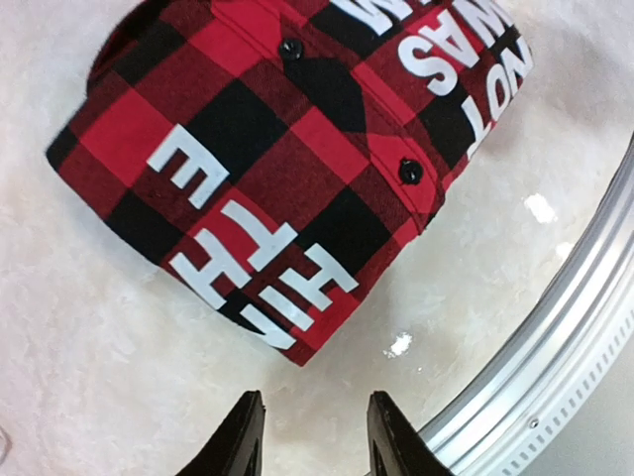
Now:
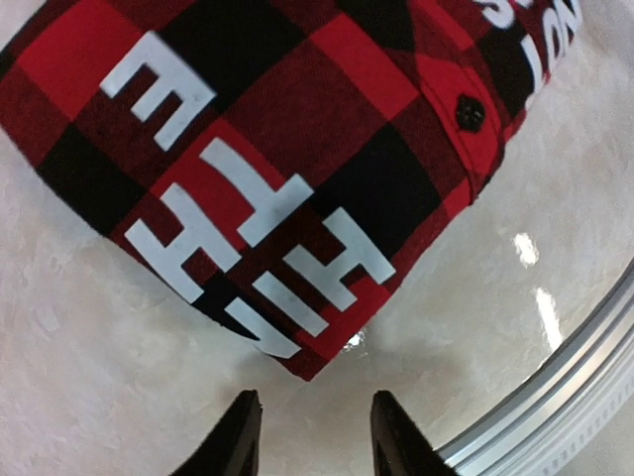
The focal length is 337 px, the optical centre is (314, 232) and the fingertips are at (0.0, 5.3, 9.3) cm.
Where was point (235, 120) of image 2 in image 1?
[243, 188]
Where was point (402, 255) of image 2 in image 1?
[364, 273]
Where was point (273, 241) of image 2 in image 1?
[272, 266]
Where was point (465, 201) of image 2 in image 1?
[413, 233]
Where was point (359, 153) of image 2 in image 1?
[327, 207]
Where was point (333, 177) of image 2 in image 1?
[310, 224]
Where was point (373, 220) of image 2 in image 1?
[338, 248]
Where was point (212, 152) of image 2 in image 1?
[229, 209]
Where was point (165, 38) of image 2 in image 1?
[191, 130]
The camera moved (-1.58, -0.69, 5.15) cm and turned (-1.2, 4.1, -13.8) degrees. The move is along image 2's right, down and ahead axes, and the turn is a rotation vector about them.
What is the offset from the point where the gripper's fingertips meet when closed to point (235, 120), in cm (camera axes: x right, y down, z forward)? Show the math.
Same point in image 1: (243, 188)
Lens distortion: too large to triangulate
Estimated depth ≈ 10.0 cm
Right of the camera ≈ -2.5 cm
Down from the camera ≈ -3.5 cm
Offset = (right, down, depth) - fingertips = (-2.5, -3.5, 10.0) - (0.0, 5.3, 9.3) = (-2.5, -8.8, 0.7) cm
Between the fingers? no
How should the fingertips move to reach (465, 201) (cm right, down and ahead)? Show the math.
Same point in image 1: (413, 233)
Lens distortion: too large to triangulate
Estimated depth ≈ 12.4 cm
Right of the camera ≈ 5.9 cm
Down from the camera ≈ -1.2 cm
Offset = (right, down, depth) - fingertips = (5.9, -1.2, 12.4) - (0.0, 5.3, 9.3) = (5.9, -6.5, 3.1) cm
Between the fingers? no
